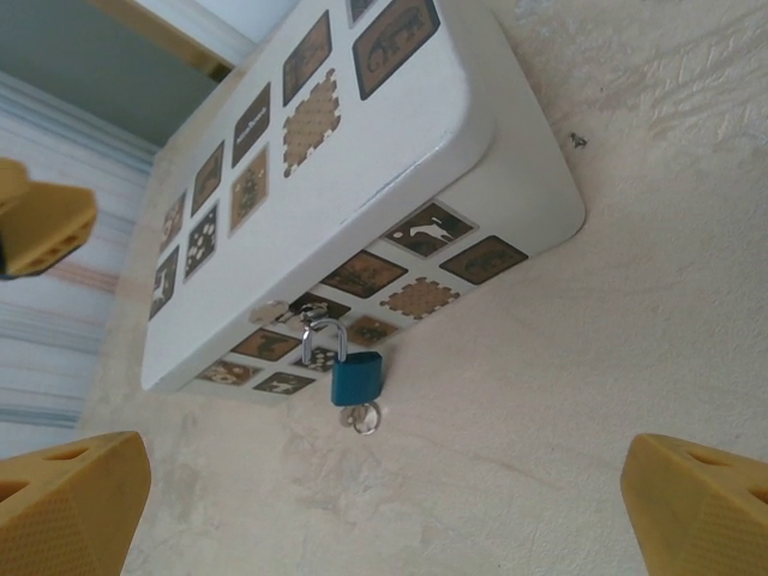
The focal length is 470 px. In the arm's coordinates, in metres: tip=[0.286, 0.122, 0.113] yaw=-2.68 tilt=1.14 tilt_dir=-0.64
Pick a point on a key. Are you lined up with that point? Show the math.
Key: pixel (365, 418)
Where the gripper would land, going straight down: (601, 486)
Gap right in the image ~ -0.116 m
Gap up in the image ~ 0.040 m
Image right, in the arm's axes = (cos(yaw), sin(yaw)) = (cos(-2.68), sin(-2.68)) = (-0.895, -0.445)
Image up, in the arm's axes = (-sin(yaw), cos(yaw)) = (0.445, -0.895)
Move = gap right * image right + gap up * image up = -0.116 * (-0.895, -0.445) + 0.040 * (0.445, -0.895) = (0.122, 0.016) m
Target = tip + move = (0.286, 0.122) + (0.122, 0.016) = (0.408, 0.138) m
Length of the move = sqrt(0.122**2 + 0.016**2) = 0.123 m
Lined up (within 0.02 m)? 0.123 >= 0.02, so no
